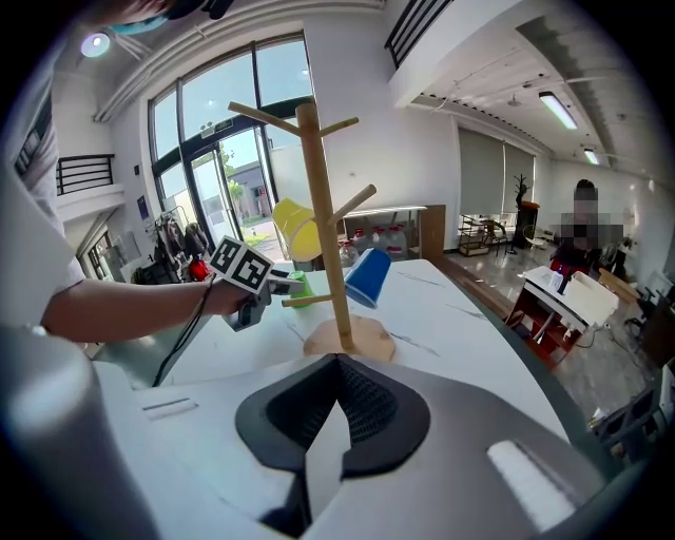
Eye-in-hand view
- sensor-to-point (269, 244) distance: 9.4 feet
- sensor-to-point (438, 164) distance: 6.9 feet
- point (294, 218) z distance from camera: 0.6 feet
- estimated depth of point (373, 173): 7.2 feet
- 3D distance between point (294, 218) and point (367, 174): 8.3 feet
